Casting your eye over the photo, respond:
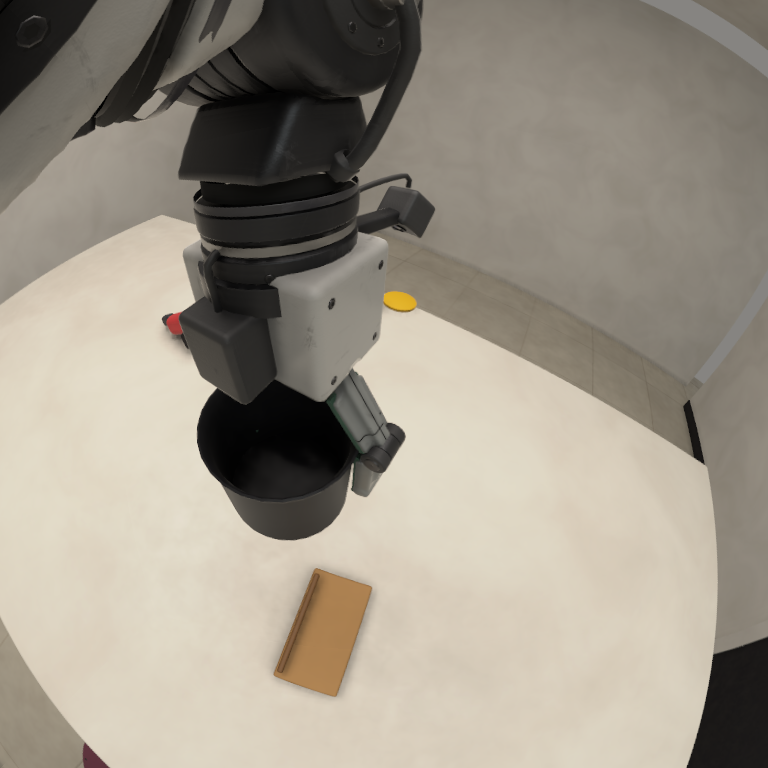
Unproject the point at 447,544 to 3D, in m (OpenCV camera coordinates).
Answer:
(0.104, 0.263, 0.506)

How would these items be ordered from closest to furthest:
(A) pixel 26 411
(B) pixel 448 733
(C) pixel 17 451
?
(B) pixel 448 733 → (C) pixel 17 451 → (A) pixel 26 411

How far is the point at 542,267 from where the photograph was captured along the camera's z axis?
267.0cm

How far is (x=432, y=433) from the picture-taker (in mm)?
661

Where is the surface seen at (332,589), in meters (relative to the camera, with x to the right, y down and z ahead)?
(-0.074, 0.294, 0.420)

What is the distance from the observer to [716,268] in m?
1.734

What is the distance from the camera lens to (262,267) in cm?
10.0

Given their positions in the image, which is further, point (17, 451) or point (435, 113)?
point (435, 113)

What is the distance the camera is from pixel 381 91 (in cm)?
227.5

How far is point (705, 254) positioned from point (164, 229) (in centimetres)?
368.4

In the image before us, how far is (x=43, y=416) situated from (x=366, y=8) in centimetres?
90.5

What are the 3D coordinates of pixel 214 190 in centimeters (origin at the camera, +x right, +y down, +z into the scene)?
(-5.3, -6.1, 8.5)

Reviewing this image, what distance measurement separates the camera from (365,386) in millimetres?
176

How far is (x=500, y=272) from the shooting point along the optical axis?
290.9 centimetres

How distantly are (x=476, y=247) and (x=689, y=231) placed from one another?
197.3cm

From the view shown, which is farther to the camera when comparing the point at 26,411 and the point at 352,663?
the point at 26,411

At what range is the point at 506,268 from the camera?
2.855 metres

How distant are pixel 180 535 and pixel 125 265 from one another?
1046mm

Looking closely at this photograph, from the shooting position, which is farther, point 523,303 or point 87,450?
point 523,303

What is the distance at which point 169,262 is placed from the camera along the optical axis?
96.9 cm

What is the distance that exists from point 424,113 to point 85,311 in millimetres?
2918

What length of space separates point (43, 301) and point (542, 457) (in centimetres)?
161.8

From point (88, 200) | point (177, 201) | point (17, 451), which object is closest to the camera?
point (17, 451)
